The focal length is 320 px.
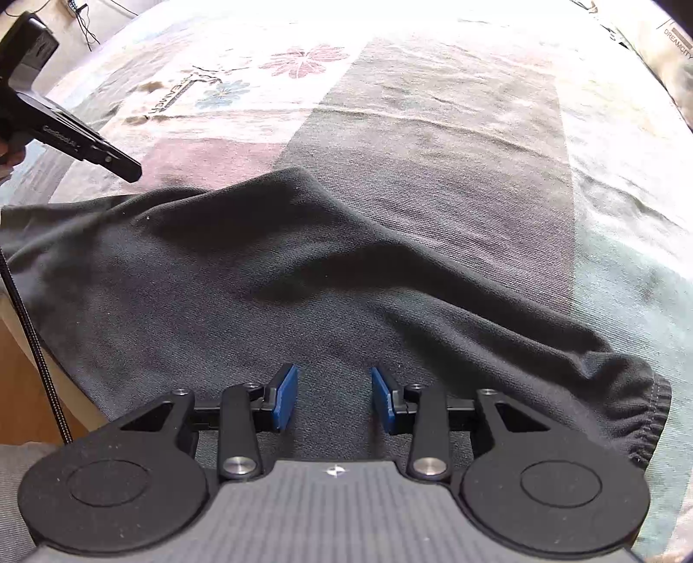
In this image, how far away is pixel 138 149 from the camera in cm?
29.4

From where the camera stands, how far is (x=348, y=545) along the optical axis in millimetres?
37

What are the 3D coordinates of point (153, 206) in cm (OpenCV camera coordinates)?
(-14.8, -7.4, 22.4)

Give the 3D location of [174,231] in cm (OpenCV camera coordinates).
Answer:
(-11.8, -4.8, 21.2)

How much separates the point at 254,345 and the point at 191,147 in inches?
8.81

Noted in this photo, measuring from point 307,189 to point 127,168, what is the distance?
0.162 meters

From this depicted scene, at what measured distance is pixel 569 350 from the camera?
15.4cm

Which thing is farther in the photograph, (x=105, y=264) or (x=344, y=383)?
(x=105, y=264)

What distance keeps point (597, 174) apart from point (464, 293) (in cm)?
20.5

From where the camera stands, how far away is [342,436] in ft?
0.525

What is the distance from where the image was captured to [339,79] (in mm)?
286

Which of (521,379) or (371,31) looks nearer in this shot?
(521,379)

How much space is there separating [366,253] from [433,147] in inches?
4.80

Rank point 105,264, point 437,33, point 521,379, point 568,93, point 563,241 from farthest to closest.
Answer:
point 437,33, point 568,93, point 105,264, point 563,241, point 521,379

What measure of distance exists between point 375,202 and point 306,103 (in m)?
0.150

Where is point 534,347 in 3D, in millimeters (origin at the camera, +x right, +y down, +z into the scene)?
(112, 28, 157)

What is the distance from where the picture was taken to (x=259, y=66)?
12.88 inches

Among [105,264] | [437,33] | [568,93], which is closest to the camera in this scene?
[105,264]

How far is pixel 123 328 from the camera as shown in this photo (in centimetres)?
19.7

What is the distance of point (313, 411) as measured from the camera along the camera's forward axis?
166 mm

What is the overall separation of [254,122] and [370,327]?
0.765 ft

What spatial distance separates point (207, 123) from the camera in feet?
0.947

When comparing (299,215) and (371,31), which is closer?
(299,215)
